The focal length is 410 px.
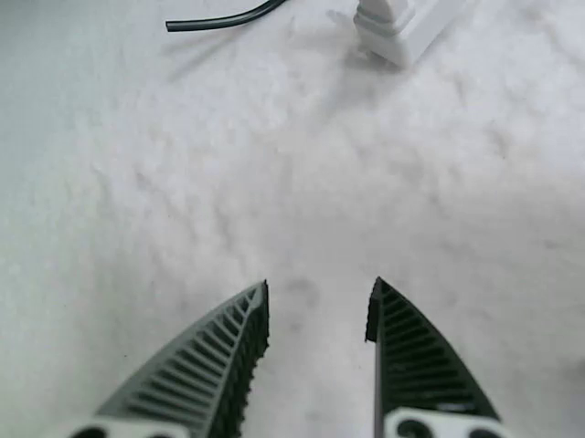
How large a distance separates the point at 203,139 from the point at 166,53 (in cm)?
5.9

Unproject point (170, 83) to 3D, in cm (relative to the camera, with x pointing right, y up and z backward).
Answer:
(-6.5, 7.1, -21.6)

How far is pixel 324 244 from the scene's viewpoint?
6.76 inches

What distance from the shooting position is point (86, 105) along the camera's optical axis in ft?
0.745

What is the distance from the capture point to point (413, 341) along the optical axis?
96 mm

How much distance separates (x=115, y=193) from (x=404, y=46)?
150mm

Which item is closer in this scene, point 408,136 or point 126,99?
point 408,136

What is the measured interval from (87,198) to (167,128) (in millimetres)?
54

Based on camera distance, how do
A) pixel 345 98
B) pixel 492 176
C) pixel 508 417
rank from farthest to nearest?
1. pixel 345 98
2. pixel 492 176
3. pixel 508 417

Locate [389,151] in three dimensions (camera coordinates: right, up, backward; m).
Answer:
(0.041, 0.029, -0.175)

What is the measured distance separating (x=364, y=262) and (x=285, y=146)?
0.064m

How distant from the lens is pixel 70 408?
181 millimetres

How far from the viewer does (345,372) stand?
15.6 centimetres

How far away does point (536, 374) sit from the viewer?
0.140m

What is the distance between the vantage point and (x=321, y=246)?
0.172 metres

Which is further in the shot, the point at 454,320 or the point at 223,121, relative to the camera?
the point at 223,121

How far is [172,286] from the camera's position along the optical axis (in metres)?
0.184

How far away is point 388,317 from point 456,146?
94mm

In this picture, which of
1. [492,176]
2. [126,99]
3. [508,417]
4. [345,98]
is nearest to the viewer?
[508,417]

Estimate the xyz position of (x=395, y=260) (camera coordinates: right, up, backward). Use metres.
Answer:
(0.040, -0.016, -0.162)

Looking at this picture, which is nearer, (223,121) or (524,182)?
(524,182)

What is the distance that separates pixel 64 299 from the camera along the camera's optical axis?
197 mm

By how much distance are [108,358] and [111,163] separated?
0.312 feet
